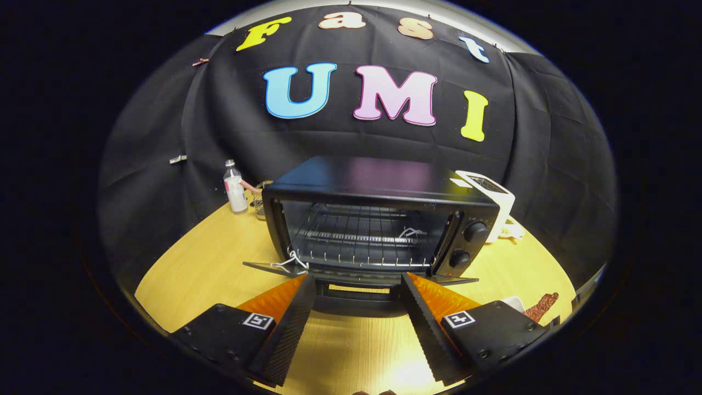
**Question:** Which is nearer to the camera, would you say: the small white bottle at x=236, y=189 or the black toaster oven at x=378, y=189?
**Answer:** The black toaster oven

**Question:** Tell me which of the point at x=471, y=285 and the white pop-up toaster at x=503, y=202 is more distant from the lens.
**Answer:** The white pop-up toaster at x=503, y=202

**Question:** Answer this for the image: the point at x=484, y=251 closer to the camera than the point at x=494, y=203? Answer yes or no.
**Answer:** No

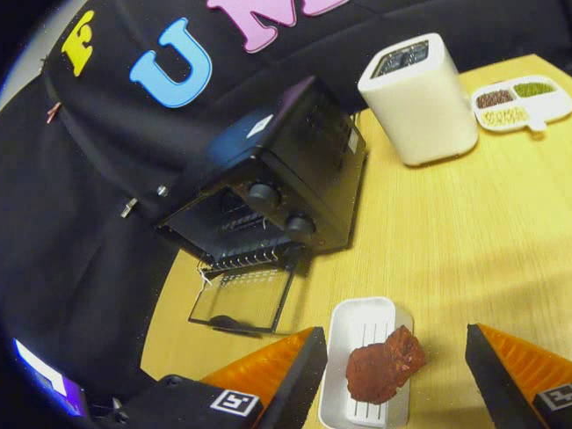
**Question:** Which is nearer to the camera, would you say: the wooden table at x=567, y=239 or the white divided dish at x=523, y=103?
**Answer:** The wooden table

**Question:** Tell me which of the black toaster oven at x=277, y=182 and the small white tray at x=358, y=324 is more distant from the lens.
**Answer:** The black toaster oven

**Question:** Answer this for the image: the point at x=353, y=419 closer to the camera than the tall white appliance at x=419, y=98? Answer yes or no.
**Answer:** Yes

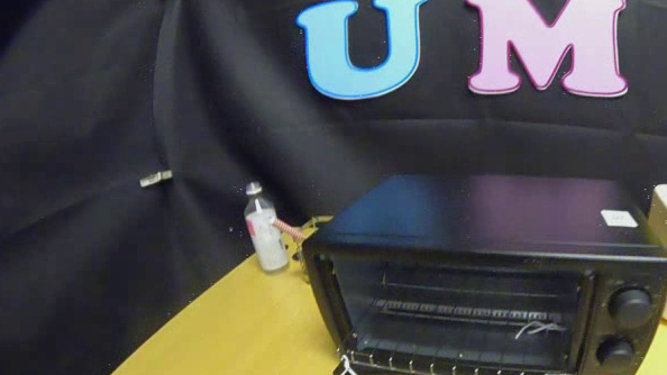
**Question:** Which is nearer to the camera, would you say: the point at x=456, y=234 or the yellow wooden table at x=222, y=371?
**Answer:** The point at x=456, y=234

**Question:** Tell me which of the point at x=207, y=49 and the point at x=646, y=365 is more distant from the lens.
**Answer:** The point at x=207, y=49

**Question:** Answer this for the image: the point at x=532, y=140 closer to the camera than the point at x=523, y=235? Answer yes or no.
**Answer:** No

